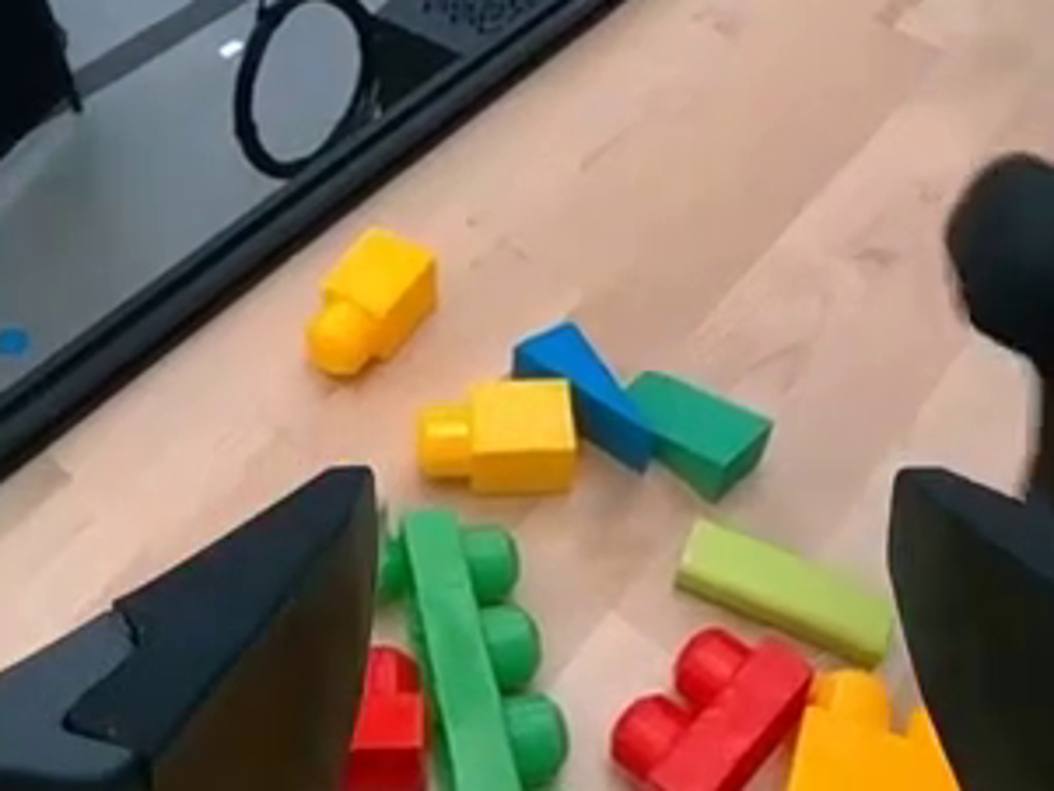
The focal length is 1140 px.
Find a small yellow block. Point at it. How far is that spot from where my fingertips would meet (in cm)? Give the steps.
Where the fingertips would meet: pixel (636, 539), depth ≈ 11.0 cm
Small yellow block: pixel (502, 435), depth ≈ 41.1 cm
Ahead = object depth - fingertip depth = 41.1 - 11.0 = 30.1 cm
Right of the fingertips ≈ -2.0 cm
Down from the fingertips ≈ 1.5 cm
Straight-line distance = sqrt(ahead^2 + right^2 + down^2) = sqrt(30.1^2 + (-2.0)^2 + 1.5^2) = 30.2 cm
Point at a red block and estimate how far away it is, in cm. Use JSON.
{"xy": [698, 743], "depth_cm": 34.5}
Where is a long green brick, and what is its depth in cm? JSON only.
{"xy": [744, 572], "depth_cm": 39.9}
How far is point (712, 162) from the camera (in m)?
0.55
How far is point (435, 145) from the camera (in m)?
0.55
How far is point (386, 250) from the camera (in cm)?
46.1
